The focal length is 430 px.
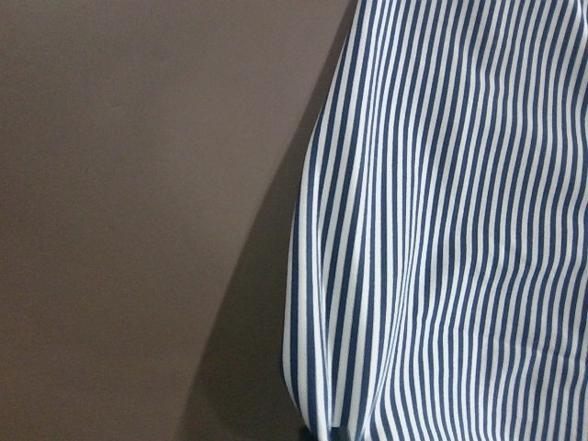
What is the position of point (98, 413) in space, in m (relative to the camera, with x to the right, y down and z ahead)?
(-0.092, 0.090, 0.201)

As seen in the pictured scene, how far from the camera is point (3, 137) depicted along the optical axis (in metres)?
0.217

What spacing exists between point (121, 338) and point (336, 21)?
0.678 feet

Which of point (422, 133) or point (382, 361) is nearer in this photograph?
point (382, 361)

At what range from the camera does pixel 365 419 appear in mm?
185

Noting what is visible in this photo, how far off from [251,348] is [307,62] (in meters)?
0.158

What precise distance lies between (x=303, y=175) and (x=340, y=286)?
2.42 inches

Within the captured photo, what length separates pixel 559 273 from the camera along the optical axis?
0.240 meters

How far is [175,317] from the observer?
211mm

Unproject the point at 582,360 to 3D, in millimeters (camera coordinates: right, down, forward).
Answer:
(158, 76, 234)

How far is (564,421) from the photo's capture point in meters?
0.228

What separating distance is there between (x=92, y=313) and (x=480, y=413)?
0.207 meters

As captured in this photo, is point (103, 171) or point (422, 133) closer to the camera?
point (103, 171)

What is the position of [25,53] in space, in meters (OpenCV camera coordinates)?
(-0.143, -0.090, 0.225)

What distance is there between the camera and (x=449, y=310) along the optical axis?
229 millimetres

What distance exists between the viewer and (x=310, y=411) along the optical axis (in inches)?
6.29

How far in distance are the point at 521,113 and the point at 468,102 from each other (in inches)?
1.35

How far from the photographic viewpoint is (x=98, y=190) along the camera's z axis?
21.9 centimetres

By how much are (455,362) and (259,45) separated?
20.4 cm

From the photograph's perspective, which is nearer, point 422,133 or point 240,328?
point 240,328

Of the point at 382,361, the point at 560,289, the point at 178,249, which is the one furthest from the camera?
the point at 560,289

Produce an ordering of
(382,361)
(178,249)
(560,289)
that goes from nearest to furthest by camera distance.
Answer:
(382,361) < (178,249) < (560,289)

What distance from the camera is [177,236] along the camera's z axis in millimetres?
219
